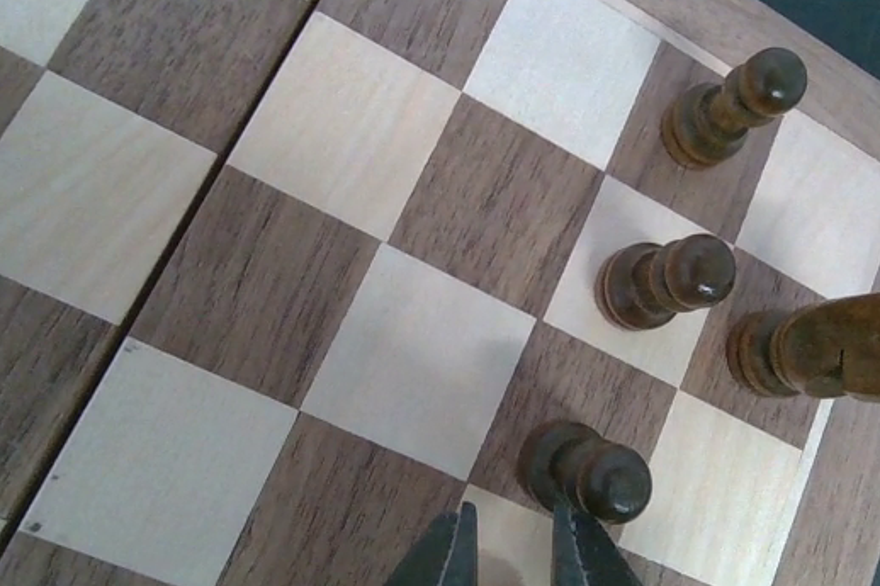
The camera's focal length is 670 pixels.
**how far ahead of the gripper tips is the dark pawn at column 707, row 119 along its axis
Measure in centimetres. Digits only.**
5.1

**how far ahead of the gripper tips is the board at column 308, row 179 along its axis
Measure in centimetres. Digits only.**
3.6

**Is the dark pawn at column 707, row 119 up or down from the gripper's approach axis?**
up

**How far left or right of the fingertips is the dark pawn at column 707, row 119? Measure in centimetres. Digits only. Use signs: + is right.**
3.4

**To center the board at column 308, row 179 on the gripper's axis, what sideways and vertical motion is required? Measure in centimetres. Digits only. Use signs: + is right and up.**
-3.5, 4.5

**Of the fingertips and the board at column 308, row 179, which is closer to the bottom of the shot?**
the fingertips

